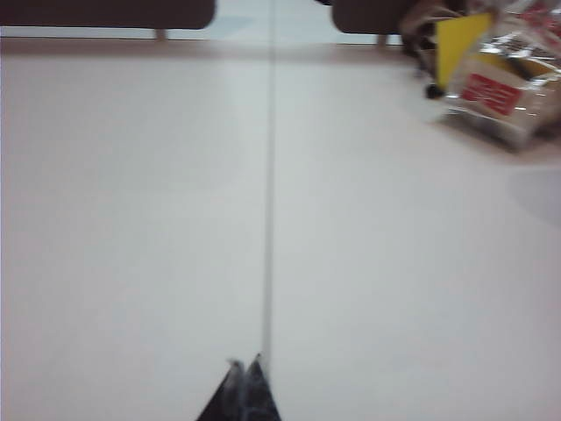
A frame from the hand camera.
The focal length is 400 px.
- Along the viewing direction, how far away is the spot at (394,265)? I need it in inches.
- 11 in
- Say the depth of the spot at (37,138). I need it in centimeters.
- 42 cm
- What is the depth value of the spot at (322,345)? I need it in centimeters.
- 23 cm
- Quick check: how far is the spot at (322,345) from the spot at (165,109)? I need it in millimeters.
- 365 mm
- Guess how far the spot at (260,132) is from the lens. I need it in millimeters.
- 448 mm
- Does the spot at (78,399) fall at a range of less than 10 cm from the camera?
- Nope
